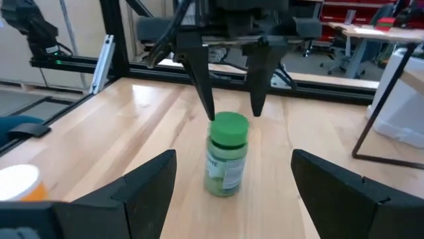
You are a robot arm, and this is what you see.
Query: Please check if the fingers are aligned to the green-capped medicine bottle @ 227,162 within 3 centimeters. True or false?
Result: False
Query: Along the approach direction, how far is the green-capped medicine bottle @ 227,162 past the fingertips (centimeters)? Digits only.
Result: 11.0
